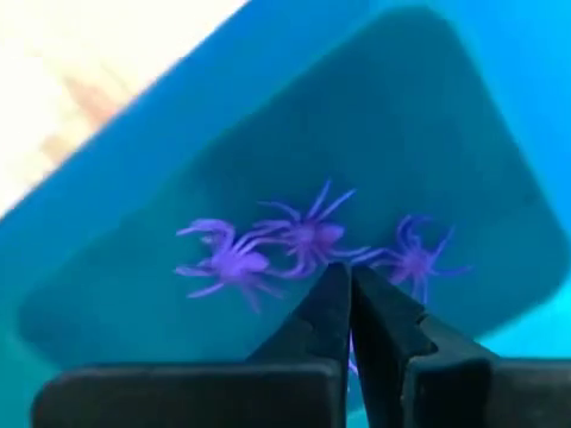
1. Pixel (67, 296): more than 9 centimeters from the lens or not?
yes
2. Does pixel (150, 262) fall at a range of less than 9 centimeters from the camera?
no
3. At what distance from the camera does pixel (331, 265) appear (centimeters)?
10.2 centimeters
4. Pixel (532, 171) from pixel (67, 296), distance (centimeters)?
14.9 centimeters
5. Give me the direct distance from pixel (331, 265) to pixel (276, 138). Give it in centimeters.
3.8 centimeters
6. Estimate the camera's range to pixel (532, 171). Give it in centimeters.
10.7 centimeters
